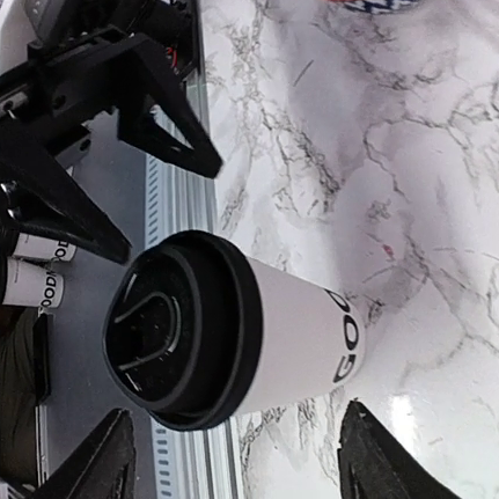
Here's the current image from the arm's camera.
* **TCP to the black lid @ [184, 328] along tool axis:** 52 millimetres
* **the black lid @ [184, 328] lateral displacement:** left: 19 millimetres
